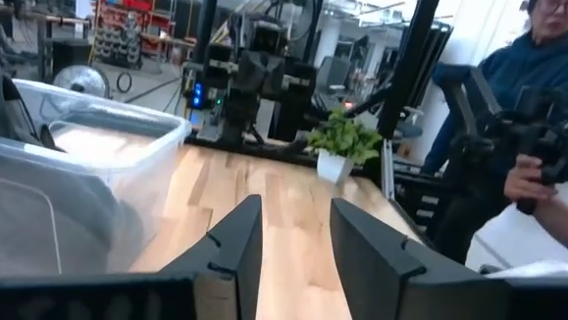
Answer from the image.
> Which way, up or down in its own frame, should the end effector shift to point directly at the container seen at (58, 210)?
down
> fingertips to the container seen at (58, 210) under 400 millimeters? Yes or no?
yes
